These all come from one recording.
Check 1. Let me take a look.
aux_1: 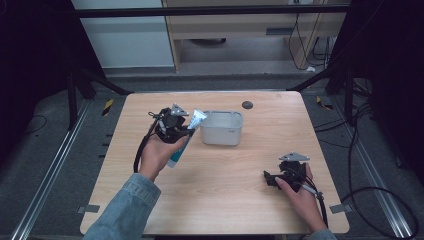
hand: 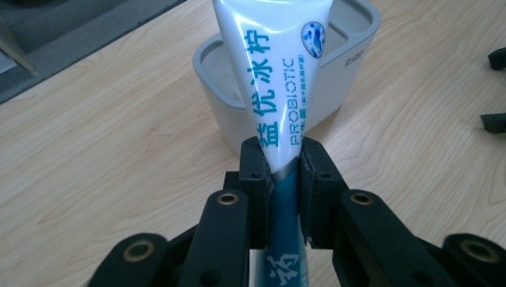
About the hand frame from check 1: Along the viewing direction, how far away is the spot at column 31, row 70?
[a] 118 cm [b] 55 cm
[a]
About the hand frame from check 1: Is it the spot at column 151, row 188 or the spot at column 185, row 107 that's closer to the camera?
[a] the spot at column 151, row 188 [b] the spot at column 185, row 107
[a]
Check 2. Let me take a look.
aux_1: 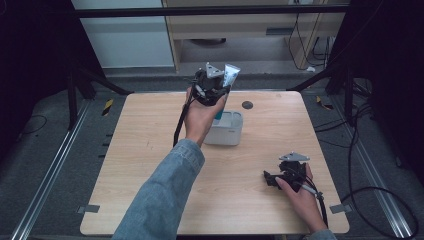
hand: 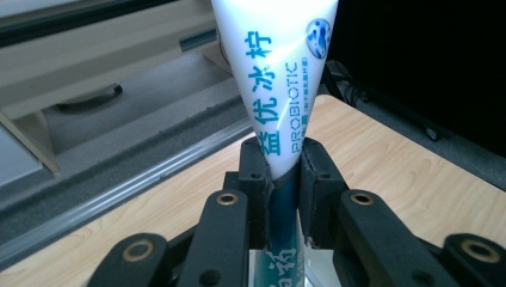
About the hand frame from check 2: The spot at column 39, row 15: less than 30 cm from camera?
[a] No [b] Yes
[a]
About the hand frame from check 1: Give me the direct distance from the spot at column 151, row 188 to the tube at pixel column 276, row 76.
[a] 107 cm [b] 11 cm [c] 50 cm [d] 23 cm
[d]
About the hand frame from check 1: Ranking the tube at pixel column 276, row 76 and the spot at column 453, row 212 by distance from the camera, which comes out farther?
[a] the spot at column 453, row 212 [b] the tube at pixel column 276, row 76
[a]
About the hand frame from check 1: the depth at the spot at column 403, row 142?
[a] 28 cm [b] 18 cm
[a]
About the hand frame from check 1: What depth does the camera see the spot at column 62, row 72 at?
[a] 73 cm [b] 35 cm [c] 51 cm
[b]
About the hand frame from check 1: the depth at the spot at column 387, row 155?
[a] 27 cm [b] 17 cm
[a]
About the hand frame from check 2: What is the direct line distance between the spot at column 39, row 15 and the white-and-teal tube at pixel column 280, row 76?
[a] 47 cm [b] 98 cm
[b]
